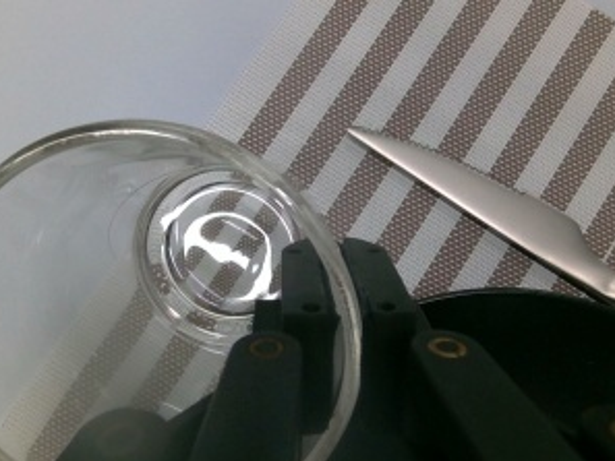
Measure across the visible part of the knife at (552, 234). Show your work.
True span ~ 2.1 cm
Edge pixels: (537, 258), (565, 215)
Span in pixels = sqrt((565 - 537)**2 + (258 - 215)**2) = 51 px
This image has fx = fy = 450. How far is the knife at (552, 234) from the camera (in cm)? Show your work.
Depth = focal length * true span / span in pixels = 450 * 2.1 / 51 = 18.5 cm
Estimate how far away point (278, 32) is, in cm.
18.6
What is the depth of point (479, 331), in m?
0.16
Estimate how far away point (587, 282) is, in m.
0.17
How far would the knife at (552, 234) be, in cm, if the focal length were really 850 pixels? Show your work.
Depth = focal length * true span / span in pixels = 850 * 2.1 / 51 = 35.0 cm
